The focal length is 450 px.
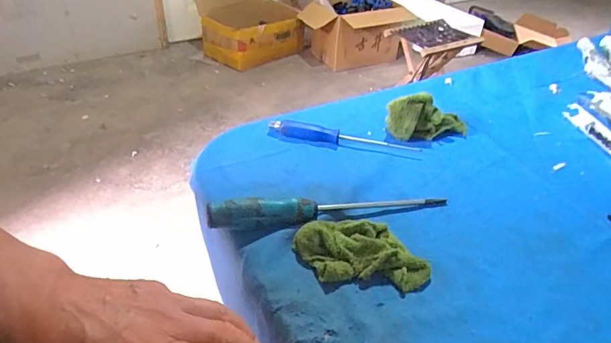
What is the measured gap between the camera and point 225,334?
0.30 m

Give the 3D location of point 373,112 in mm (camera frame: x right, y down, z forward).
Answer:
(97, -84, 647)

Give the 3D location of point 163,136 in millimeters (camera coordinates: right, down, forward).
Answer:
(-539, -134, 1716)

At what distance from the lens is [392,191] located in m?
0.50

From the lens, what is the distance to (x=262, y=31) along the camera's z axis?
7.054 feet

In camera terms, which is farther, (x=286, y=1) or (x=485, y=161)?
(x=286, y=1)

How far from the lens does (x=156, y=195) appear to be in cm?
146.2

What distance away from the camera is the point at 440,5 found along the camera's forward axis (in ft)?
8.51

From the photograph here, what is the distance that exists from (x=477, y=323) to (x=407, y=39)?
1741 millimetres

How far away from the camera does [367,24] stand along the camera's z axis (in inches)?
80.57

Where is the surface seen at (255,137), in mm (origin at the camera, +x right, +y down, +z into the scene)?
(-64, -44, 583)

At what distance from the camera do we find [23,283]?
284 millimetres

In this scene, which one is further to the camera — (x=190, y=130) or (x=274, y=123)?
(x=190, y=130)

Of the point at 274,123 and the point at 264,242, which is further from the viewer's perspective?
the point at 274,123

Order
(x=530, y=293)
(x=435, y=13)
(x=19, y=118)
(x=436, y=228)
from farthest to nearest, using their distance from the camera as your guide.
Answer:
(x=435, y=13) > (x=19, y=118) > (x=436, y=228) > (x=530, y=293)

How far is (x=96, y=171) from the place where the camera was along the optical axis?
1.52 m

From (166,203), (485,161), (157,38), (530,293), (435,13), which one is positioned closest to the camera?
(530,293)

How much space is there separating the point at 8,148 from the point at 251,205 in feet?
5.00

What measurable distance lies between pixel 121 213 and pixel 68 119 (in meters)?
0.58

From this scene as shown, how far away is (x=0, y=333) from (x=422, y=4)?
2.74m

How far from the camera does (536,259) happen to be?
1.420 ft

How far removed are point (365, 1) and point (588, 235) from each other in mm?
2106

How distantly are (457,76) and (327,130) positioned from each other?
0.32 m
